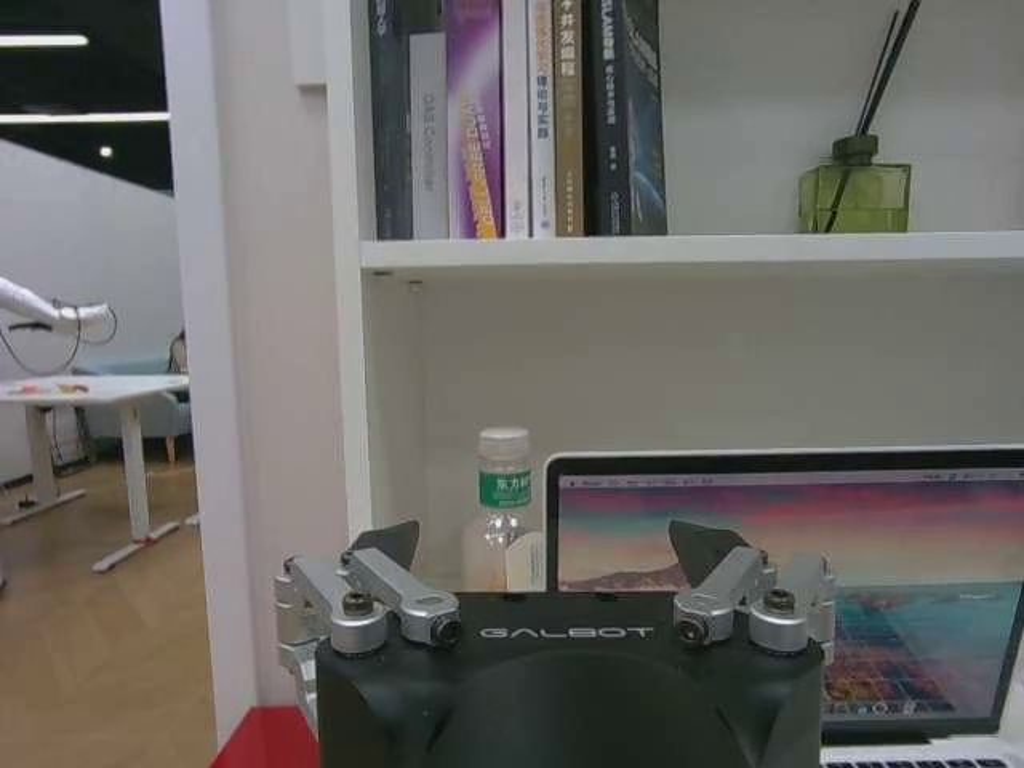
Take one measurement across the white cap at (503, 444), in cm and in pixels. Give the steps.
True size ≈ 3.6 cm
Edge pixels: (479, 444), (528, 444)
Apparent size = 528 - 479 = 49 px
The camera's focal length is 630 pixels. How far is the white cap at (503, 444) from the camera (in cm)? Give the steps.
Distance from the camera = focal length · true size / apparent size = 630 · 3.6 / 49 = 46.3 cm
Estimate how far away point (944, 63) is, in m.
0.61
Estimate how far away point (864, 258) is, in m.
0.41
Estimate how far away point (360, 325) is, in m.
0.43
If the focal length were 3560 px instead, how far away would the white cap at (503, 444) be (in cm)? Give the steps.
Distance from the camera = focal length · true size / apparent size = 3560 · 3.6 / 49 = 261.6 cm
